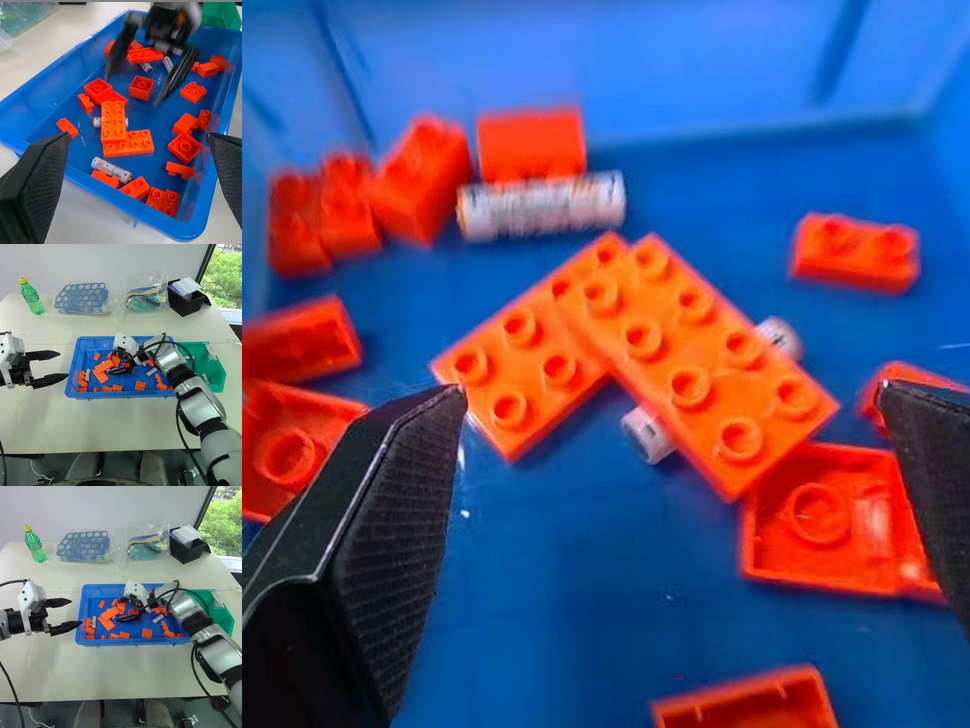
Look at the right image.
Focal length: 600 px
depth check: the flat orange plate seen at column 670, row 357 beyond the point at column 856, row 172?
No
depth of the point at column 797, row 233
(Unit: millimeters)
180 millimeters
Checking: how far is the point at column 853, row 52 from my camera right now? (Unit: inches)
7.3 inches
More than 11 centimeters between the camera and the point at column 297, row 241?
Yes
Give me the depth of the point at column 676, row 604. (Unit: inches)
5.4 inches
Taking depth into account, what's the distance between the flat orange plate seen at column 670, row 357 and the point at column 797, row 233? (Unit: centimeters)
6.6 centimeters
